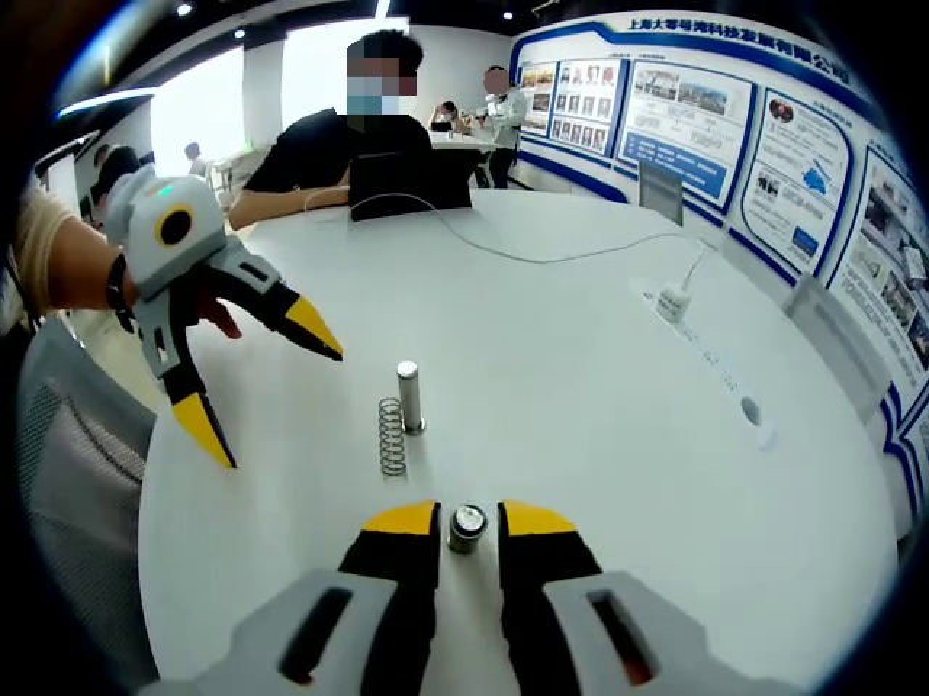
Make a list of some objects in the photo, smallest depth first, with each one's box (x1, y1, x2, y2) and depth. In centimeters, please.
- metal spring: [379, 397, 406, 476]; 19.7 cm
- white power plug: [655, 248, 704, 323]; 30.6 cm
- black laptop: [350, 149, 482, 222]; 46.1 cm
- gray mesh chair: [639, 162, 684, 225]; 134.5 cm

